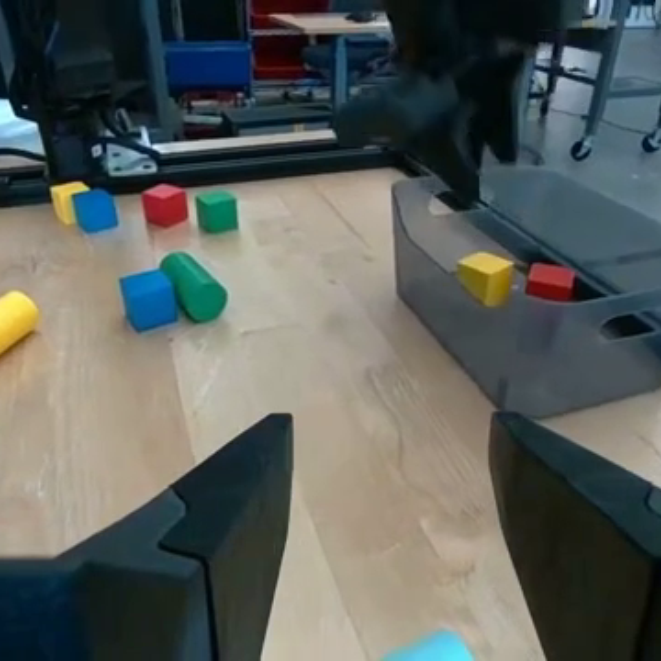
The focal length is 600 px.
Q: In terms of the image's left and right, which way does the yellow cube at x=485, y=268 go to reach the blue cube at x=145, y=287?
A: Left.
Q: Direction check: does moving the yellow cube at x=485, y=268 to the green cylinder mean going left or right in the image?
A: Left.
